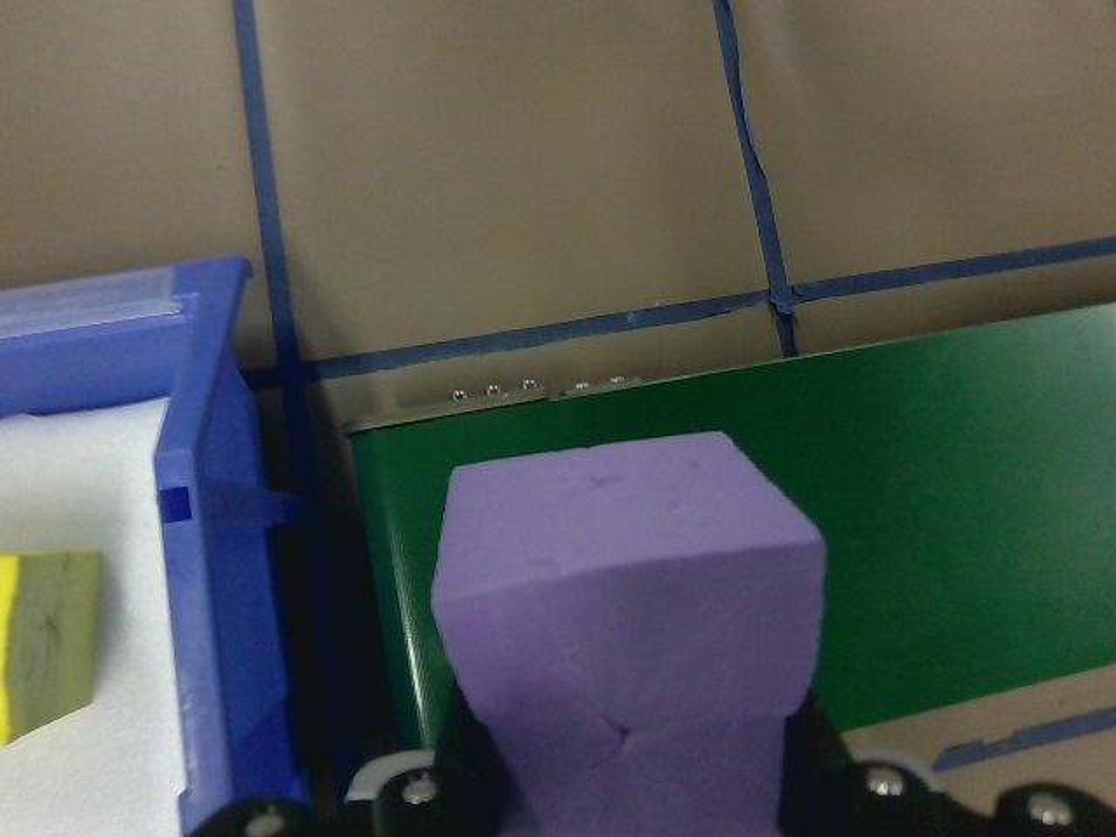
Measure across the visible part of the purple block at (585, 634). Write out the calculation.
Actual span ≈ 5.9 cm
Endpoints: (440, 634), (820, 634)
Span in pixels = 820 − 440 = 380 px
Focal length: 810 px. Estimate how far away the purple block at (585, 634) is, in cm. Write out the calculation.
Distance from the camera = focal length × actual span / span in pixels = 810 × 5.9 / 380 = 12.6 cm
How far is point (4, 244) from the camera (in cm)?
37.8
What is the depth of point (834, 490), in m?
0.32
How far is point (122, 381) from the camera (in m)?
0.34
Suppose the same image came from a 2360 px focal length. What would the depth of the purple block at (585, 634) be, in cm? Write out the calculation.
Distance from the camera = focal length × actual span / span in pixels = 2360 × 5.9 / 380 = 36.6 cm
